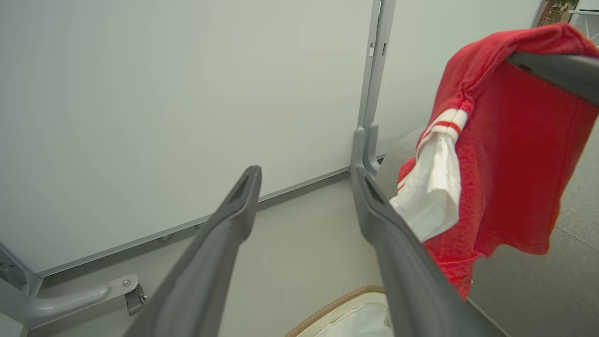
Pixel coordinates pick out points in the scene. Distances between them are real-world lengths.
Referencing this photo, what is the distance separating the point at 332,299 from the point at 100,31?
2.466 ft

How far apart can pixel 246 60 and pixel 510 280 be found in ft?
2.233

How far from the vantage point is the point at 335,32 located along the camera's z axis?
0.602 m

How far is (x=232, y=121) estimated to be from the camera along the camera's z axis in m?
0.589

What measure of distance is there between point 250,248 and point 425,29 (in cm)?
91.2

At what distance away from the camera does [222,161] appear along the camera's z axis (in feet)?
2.071

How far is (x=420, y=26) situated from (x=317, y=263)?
0.813 meters

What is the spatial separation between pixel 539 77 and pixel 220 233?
20.5 centimetres

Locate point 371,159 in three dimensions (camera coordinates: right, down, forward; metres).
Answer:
(0.286, -0.074, 0.909)

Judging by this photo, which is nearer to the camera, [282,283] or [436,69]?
[282,283]

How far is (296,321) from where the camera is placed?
541 mm

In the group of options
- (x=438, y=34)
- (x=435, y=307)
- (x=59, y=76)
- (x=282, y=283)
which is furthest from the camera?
(x=438, y=34)

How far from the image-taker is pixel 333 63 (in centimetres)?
64.5

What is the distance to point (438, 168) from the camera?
0.124 metres

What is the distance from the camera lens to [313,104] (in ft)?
2.229

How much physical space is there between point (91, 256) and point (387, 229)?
795mm

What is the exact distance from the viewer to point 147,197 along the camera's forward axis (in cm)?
57.9

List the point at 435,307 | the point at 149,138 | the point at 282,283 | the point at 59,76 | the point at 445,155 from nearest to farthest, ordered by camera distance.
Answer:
the point at 435,307
the point at 445,155
the point at 59,76
the point at 149,138
the point at 282,283

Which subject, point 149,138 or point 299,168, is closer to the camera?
point 149,138

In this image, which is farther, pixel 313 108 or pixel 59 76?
pixel 313 108

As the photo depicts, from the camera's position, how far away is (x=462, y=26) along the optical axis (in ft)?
2.631

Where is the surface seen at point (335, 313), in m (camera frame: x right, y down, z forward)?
(0.069, 0.263, 0.439)

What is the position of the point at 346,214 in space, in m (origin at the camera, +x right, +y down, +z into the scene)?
(0.169, 0.129, 0.817)
